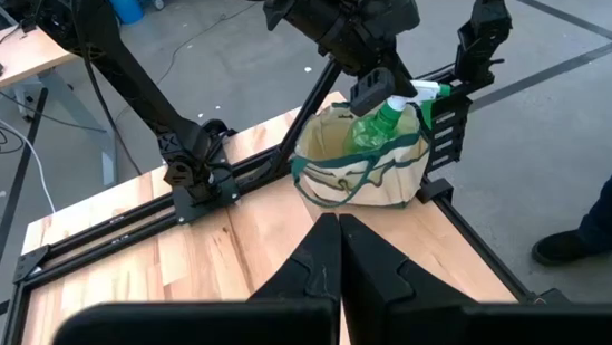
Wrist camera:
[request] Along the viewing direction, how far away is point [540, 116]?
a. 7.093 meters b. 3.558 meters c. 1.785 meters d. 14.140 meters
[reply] c
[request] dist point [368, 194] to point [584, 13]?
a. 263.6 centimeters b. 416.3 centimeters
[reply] a
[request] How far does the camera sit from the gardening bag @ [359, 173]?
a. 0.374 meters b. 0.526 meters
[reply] b
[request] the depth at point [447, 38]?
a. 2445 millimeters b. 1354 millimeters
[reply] a
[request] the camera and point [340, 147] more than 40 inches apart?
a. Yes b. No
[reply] b
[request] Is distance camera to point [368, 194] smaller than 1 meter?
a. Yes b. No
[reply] a
